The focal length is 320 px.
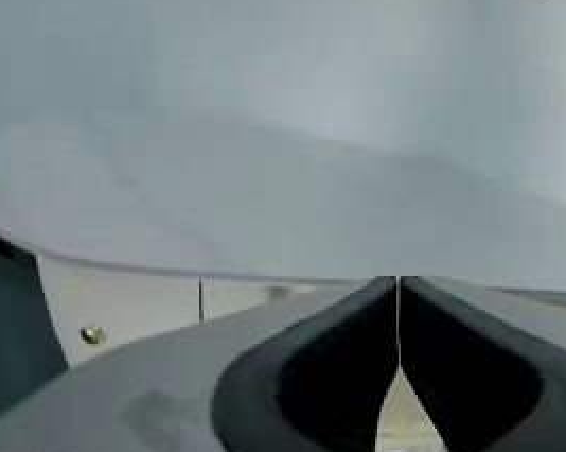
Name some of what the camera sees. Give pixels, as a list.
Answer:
- knob (90,332)

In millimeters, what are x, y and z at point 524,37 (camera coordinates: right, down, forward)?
(603, -460, 554)

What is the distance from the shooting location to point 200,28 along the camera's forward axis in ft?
2.40

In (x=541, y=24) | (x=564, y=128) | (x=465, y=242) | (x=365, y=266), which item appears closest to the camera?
(x=365, y=266)

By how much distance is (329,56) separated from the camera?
2.283ft

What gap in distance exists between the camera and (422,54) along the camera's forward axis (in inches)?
25.28

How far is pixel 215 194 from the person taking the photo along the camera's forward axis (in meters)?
0.45

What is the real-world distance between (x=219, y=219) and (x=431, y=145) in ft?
1.96

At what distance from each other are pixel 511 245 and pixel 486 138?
0.44 m

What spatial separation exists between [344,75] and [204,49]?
36.8cm

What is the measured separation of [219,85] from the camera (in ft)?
2.58

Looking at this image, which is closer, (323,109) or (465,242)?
(465,242)

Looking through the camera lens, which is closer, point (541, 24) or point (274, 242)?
point (274, 242)

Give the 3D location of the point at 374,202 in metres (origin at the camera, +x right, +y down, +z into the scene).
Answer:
(0.146, -0.034, 0.513)

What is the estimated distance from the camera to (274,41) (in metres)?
0.71

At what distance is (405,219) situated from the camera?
0.46 m

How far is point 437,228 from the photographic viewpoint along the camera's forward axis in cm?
44.3

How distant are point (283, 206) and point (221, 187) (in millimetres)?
96
